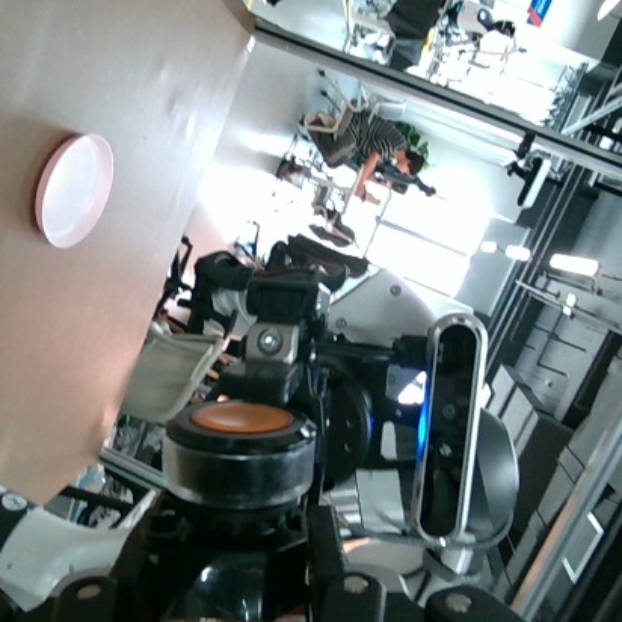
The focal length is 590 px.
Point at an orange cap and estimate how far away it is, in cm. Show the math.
Position in the image: (237, 420)
Edge pixels: (194, 413), (290, 424)
Span in pixels = sqrt((290 - 194)**2 + (424 - 413)**2) = 97 px
True span ~ 2.5 cm
Distance from the camera = focal length * true span / span in pixels = 590 * 2.5 / 97 = 15.2 cm
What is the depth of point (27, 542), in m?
0.857
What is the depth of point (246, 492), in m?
0.133
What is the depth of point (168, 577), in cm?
13.4
